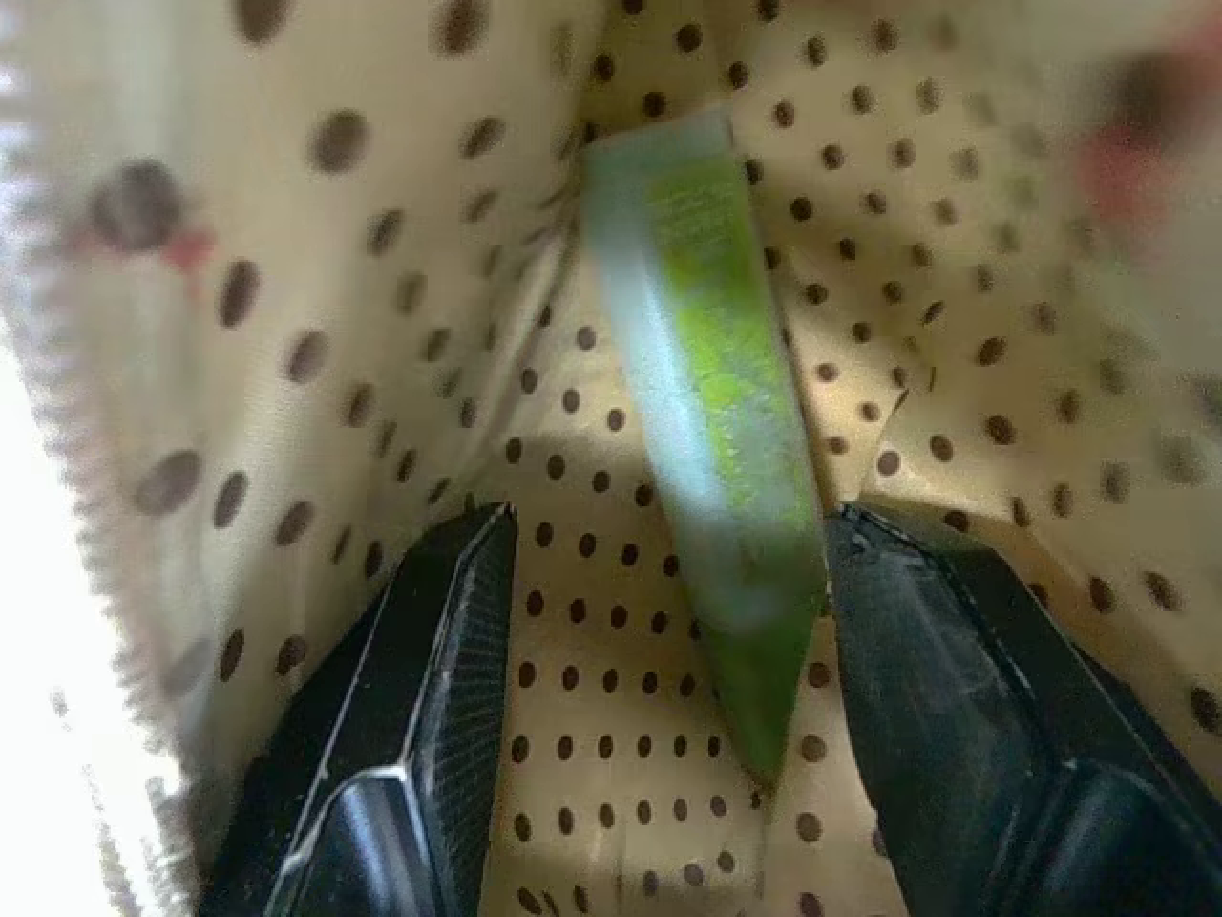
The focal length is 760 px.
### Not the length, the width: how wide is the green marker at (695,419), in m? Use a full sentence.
Edge to edge, the green marker at (695,419) spans 0.022 m.

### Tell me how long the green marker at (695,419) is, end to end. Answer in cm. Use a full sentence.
Lengthwise, the green marker at (695,419) comes in at around 7.9 cm.

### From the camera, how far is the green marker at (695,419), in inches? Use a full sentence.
The green marker at (695,419) has a depth from the camera of 4.1 in.

